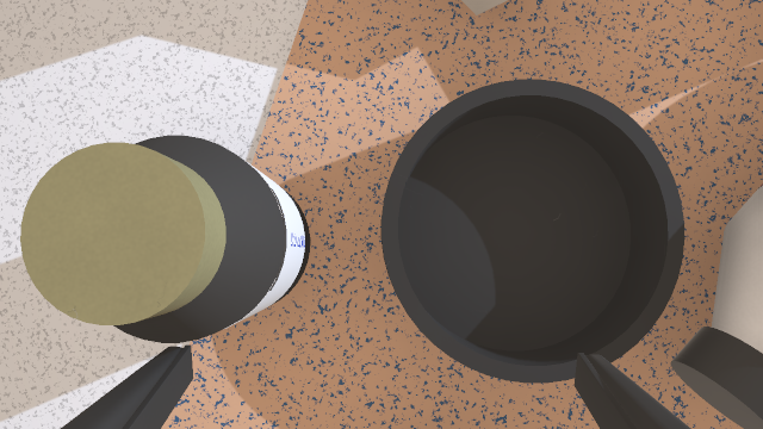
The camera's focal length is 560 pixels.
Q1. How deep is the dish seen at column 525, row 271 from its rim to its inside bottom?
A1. around 22mm

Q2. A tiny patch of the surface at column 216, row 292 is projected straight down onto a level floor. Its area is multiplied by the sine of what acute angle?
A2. around 27°

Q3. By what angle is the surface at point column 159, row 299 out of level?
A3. around 0°

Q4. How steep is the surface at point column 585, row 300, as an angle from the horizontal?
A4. around 0°

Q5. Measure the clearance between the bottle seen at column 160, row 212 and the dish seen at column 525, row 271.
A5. around 23mm

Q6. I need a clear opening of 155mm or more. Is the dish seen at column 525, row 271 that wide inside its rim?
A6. no

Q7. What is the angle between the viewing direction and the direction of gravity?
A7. around 4°

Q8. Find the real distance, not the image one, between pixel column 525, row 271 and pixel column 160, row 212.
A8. around 121mm

